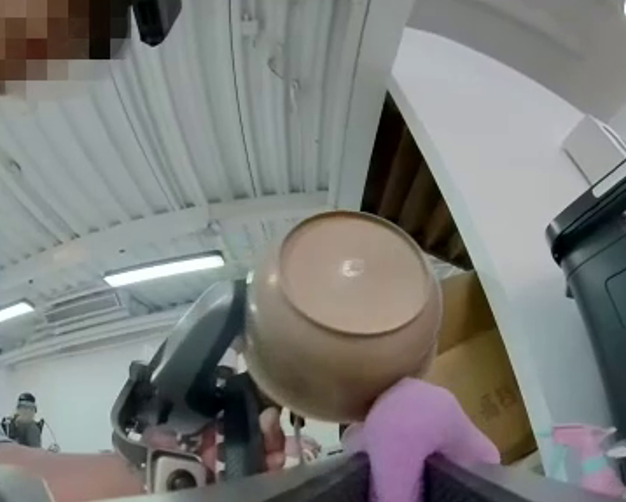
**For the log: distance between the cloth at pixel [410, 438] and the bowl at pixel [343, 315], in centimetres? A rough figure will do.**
5 cm.

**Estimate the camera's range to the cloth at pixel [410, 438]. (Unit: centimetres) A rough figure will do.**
8 cm.

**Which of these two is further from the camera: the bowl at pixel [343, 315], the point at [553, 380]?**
The point at [553, 380].

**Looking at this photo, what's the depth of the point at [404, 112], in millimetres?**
1283 mm.

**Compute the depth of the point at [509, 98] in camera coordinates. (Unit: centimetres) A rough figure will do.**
151 cm.

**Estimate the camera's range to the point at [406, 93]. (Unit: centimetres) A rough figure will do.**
126 cm.

